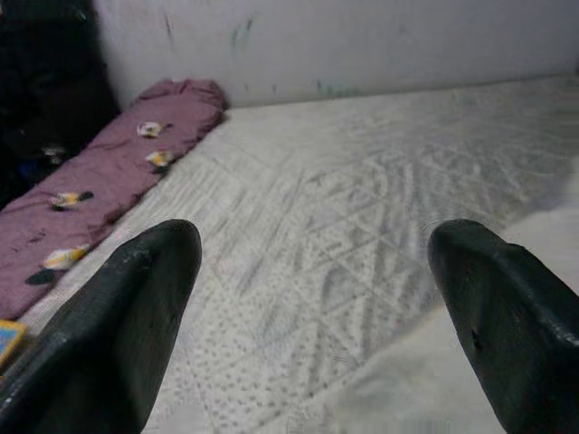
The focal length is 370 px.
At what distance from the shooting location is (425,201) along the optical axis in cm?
75.6

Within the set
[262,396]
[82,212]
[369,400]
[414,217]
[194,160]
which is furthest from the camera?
[194,160]

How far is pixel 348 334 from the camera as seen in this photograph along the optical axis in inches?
20.46

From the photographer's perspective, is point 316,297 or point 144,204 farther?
point 144,204

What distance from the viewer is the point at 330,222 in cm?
74.9

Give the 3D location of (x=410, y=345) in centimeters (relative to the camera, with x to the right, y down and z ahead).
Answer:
(12.1, 13.2, 37.6)

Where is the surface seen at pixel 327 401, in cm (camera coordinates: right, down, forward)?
(4.4, 22.4, 44.6)

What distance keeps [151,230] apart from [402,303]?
517 millimetres

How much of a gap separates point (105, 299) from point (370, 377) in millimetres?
384

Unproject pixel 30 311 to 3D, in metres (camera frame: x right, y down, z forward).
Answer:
(-0.498, 0.180, 0.703)

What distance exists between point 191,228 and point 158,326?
1.21 inches

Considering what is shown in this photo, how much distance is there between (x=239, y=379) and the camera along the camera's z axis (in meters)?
0.493

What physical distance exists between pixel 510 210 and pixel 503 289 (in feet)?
2.359

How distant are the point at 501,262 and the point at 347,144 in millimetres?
1003

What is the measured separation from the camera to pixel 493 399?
2.92 inches

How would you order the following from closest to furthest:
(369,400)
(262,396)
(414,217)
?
(369,400), (262,396), (414,217)

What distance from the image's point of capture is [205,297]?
0.634 meters

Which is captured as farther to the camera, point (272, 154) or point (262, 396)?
point (272, 154)

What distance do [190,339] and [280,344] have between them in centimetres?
14.3

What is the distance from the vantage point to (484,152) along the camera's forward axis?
0.871 meters

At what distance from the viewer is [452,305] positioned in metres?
0.090

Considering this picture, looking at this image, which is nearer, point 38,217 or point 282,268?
point 282,268

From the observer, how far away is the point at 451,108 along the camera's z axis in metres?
1.122
